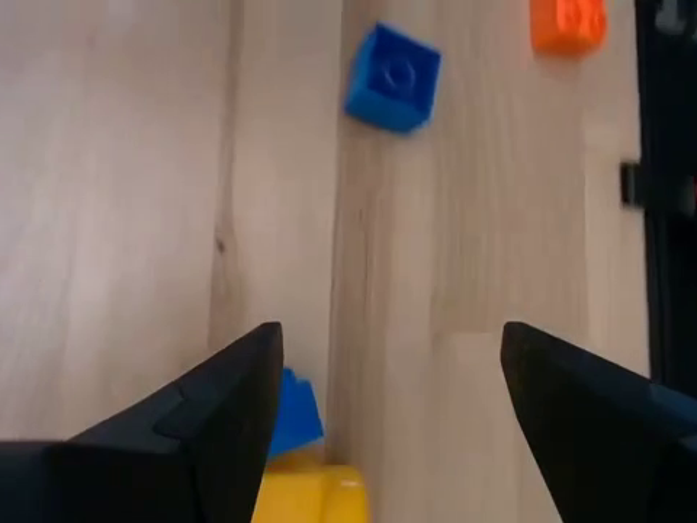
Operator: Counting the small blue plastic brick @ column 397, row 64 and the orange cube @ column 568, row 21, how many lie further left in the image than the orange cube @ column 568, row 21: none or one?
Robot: one
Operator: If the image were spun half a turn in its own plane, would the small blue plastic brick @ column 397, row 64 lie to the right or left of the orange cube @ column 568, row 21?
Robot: right
